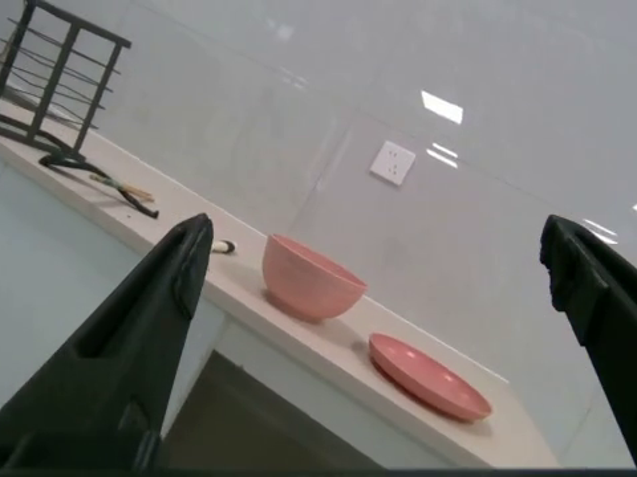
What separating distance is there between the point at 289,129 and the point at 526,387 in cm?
84.5

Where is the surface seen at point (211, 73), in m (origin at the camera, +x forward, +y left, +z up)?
(1.220, 0.297, 0.460)

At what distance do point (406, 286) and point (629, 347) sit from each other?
954 millimetres

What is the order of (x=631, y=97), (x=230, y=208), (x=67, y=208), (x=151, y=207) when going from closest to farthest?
(x=67, y=208) < (x=151, y=207) < (x=631, y=97) < (x=230, y=208)

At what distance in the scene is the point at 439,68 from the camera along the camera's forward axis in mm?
1036

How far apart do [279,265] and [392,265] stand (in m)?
0.555

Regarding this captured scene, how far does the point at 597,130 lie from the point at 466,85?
1.028 feet

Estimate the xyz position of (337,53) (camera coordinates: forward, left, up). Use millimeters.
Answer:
(1116, -49, 481)

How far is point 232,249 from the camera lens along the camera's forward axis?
26.90 inches

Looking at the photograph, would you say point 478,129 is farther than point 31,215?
Yes

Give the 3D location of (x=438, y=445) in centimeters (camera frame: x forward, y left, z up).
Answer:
(40.1, -11.4, -19.8)

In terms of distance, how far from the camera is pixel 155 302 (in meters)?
0.089

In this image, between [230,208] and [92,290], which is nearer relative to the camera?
[92,290]

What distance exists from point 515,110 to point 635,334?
1.035 m

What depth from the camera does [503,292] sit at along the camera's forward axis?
3.131ft

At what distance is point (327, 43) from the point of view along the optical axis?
112.7cm

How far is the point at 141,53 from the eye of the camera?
4.243ft

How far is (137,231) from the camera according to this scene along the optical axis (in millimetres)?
527

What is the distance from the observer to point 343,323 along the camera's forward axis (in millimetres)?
624

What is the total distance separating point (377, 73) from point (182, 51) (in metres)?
0.576

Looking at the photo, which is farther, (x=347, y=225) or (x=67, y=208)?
(x=347, y=225)

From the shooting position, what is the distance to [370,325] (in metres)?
0.720

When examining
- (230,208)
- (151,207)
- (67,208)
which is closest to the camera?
(67,208)
